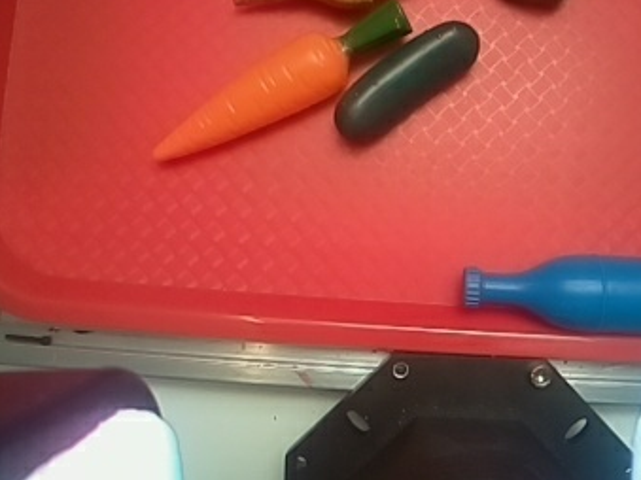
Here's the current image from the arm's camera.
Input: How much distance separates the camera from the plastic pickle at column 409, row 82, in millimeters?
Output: 261
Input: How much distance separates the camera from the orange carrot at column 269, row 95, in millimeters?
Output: 265
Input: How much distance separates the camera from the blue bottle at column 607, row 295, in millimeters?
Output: 248
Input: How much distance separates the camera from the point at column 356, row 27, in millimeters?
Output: 264
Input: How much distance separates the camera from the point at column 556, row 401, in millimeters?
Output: 253
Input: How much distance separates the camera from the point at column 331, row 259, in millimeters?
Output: 284
